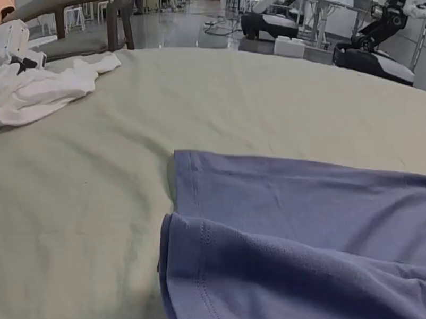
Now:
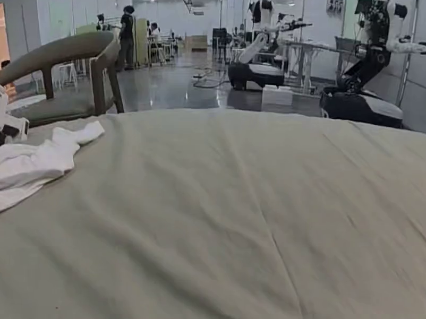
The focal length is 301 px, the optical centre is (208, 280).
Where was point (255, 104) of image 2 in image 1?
[267, 52]
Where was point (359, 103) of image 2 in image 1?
[371, 61]
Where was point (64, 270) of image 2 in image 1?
[92, 159]
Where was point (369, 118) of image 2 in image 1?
[378, 74]
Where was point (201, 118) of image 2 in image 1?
[213, 56]
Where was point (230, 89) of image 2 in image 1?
[242, 38]
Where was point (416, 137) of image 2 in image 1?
[419, 94]
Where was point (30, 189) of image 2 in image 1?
[56, 106]
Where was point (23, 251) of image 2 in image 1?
[54, 148]
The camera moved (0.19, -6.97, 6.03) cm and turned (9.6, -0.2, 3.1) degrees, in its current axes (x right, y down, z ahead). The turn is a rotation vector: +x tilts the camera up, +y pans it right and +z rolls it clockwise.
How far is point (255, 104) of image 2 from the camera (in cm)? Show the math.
Match in image 1: (267, 52)
Lens distortion: too large to triangulate
Depth ≈ 282.5 cm
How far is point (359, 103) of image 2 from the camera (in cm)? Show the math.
Match in image 1: (371, 61)
Lens distortion: too large to triangulate
Depth ≈ 194.9 cm
